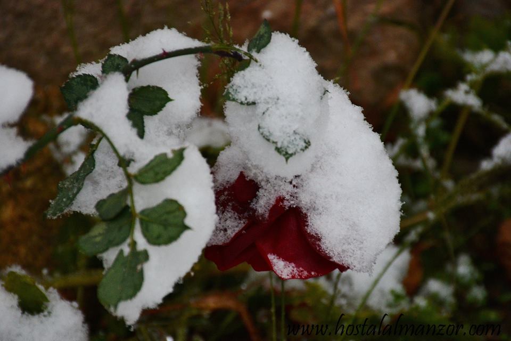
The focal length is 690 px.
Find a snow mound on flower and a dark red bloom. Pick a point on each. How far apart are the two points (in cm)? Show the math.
Snow mound on flower: at (316, 172), depth ≈ 38.0 cm
Dark red bloom: at (269, 237), depth ≈ 37.3 cm
Gap across the image ≈ 4.4 cm
Depth gap = 38.0 − 37.3 = 0.7 cm
Total distance = √(gap across the image² + depth gap²) = √(4.4² + 0.7²) = 4.5 cm
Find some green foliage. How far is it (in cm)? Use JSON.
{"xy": [72, 186], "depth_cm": 37.1}
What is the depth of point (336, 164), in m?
0.38
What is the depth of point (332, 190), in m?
0.38
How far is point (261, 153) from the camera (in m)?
0.36
